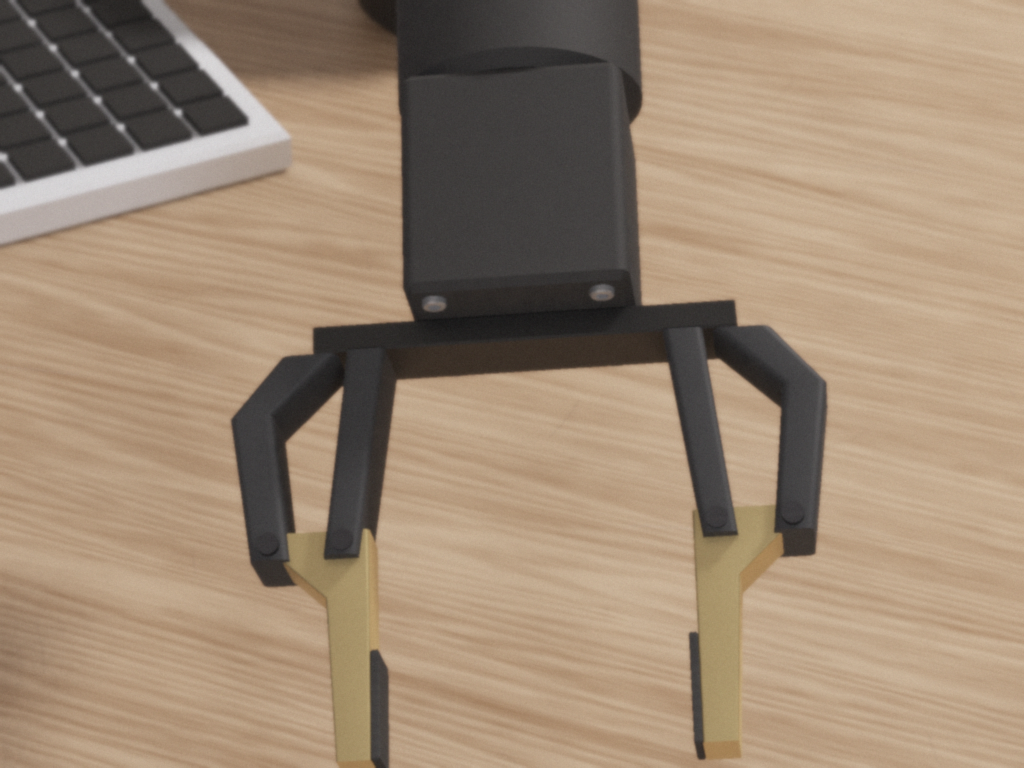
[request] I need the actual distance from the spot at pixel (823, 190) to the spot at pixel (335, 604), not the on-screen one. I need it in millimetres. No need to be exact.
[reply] around 370 mm
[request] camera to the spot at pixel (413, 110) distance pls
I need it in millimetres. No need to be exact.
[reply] around 633 mm
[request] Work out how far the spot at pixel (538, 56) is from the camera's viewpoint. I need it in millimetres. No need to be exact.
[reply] around 634 mm
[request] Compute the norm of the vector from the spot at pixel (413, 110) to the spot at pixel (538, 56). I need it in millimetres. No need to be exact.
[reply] around 28 mm
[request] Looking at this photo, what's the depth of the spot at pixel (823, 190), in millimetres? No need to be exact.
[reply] around 943 mm
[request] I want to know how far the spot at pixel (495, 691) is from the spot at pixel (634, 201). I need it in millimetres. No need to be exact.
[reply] around 152 mm
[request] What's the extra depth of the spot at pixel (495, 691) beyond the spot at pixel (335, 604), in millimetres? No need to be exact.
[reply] around 139 mm
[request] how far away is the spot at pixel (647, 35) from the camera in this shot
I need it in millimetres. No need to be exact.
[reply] around 1024 mm
